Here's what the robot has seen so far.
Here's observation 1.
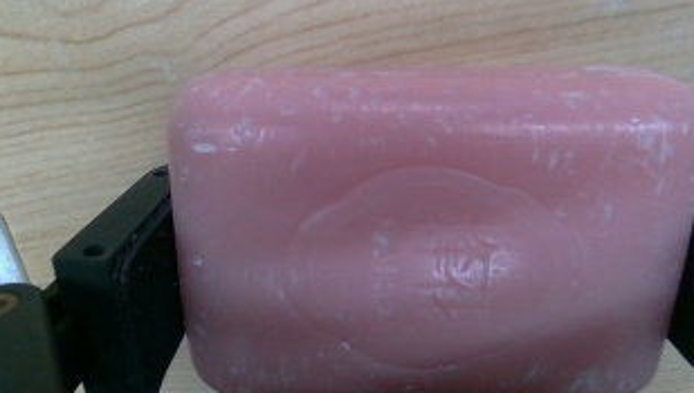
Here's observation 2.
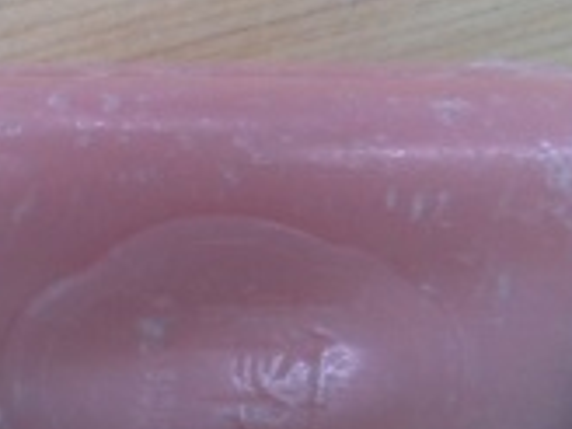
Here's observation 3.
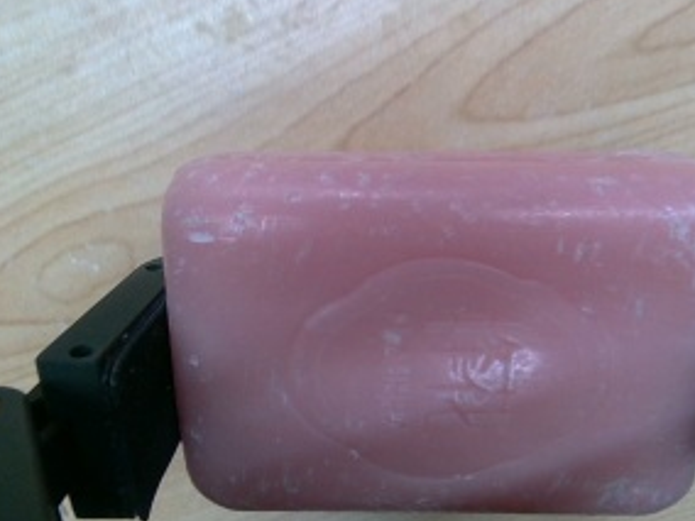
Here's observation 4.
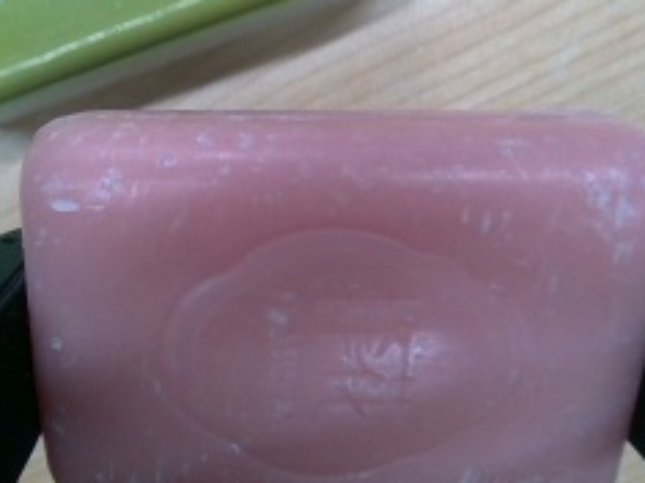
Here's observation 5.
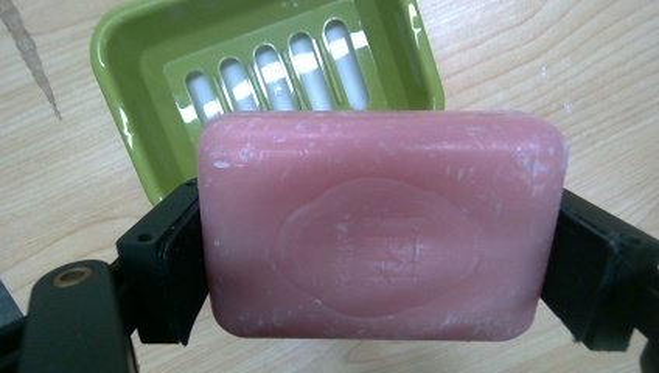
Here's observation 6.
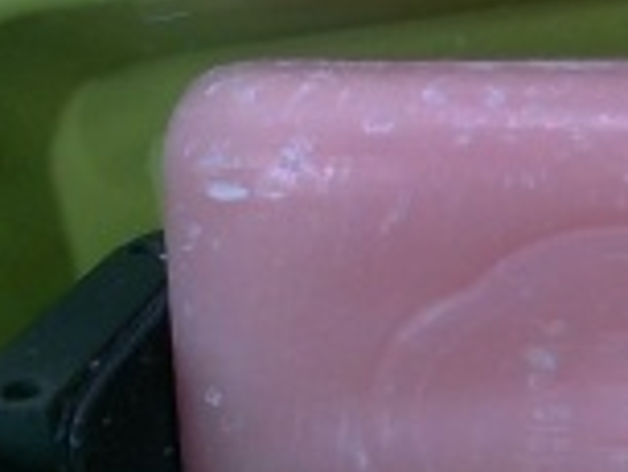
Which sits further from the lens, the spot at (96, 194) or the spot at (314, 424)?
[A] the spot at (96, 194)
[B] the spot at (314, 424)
A
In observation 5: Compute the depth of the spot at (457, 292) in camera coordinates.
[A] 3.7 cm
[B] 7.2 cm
B
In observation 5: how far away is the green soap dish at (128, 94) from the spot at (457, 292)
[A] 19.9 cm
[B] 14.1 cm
B
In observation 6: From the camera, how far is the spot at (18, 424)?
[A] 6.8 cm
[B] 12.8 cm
A
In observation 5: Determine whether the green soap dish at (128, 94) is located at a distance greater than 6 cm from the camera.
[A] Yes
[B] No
A
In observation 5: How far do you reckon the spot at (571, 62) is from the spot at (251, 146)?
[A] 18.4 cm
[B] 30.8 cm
A
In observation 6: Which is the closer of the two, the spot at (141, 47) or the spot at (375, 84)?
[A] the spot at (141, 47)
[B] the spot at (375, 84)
B
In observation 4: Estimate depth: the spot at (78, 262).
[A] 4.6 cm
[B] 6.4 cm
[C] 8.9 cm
B
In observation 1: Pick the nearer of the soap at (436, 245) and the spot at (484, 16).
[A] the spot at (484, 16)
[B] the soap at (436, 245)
B
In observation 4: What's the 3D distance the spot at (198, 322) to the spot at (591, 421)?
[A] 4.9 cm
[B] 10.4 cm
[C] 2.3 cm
A
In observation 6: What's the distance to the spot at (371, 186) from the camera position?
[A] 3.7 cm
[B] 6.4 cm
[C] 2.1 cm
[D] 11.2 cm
B
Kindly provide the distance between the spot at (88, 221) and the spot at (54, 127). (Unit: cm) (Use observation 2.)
0.8 cm
